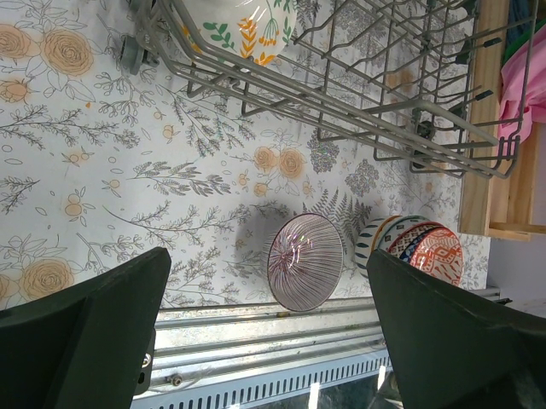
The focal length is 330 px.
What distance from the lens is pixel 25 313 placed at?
7.3 cm

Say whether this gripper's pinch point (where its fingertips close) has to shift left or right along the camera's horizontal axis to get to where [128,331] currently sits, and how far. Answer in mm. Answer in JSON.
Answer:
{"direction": "left", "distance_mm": 44}

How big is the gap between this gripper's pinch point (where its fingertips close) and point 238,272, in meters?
0.256

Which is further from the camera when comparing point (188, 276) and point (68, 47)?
point (188, 276)

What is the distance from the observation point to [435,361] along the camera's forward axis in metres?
0.087

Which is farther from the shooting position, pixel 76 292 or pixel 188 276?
pixel 188 276

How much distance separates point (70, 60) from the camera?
0.290 meters

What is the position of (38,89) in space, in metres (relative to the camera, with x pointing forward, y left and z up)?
(0.279, 0.201, 0.102)

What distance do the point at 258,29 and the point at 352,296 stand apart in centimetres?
39.4

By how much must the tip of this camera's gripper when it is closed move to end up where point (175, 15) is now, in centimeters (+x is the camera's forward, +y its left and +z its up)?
(6.5, 6.1, 14.6)

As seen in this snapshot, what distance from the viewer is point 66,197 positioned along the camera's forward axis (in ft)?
0.965

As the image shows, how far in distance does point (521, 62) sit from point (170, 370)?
30.37 inches

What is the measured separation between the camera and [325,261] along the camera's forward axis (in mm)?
420

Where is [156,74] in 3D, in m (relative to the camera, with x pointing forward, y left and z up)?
(0.332, 0.119, 0.137)

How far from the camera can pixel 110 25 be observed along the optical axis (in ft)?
1.007

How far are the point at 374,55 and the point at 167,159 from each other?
0.359 meters

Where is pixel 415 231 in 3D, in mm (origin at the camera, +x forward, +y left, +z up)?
(417, -177, -27)

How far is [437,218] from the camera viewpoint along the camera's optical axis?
0.633 metres

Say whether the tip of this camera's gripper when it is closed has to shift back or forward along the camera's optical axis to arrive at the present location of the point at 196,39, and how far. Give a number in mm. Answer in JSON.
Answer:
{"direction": "forward", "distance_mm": 47}

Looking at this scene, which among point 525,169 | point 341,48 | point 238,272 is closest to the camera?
point 238,272

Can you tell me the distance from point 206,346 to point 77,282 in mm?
156

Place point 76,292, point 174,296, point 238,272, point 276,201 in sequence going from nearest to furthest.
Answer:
point 76,292, point 174,296, point 238,272, point 276,201

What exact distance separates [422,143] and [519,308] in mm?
692

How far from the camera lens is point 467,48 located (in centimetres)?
52.9

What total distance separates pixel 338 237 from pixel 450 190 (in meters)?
0.379

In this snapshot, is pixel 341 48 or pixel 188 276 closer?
pixel 188 276

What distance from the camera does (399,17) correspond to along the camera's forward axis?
1.779ft
